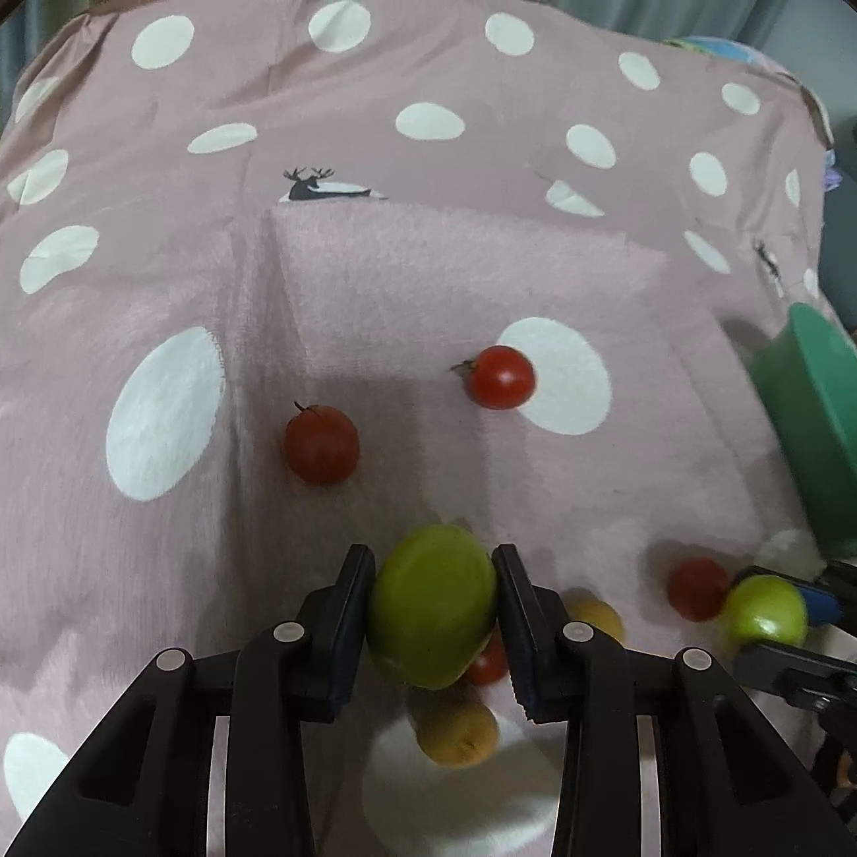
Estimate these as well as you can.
To pick up the shiny red cherry tomato seen at (502, 379), how wide is it across?
3.0 cm.
Depth to the dull yellowish round fruit seen at (454, 733), please.
10.3 cm.
Next: the shiny red cherry tomato seen at (502, 379) or the green fruit seen at (432, 608), which is closer to the camera?
The green fruit.
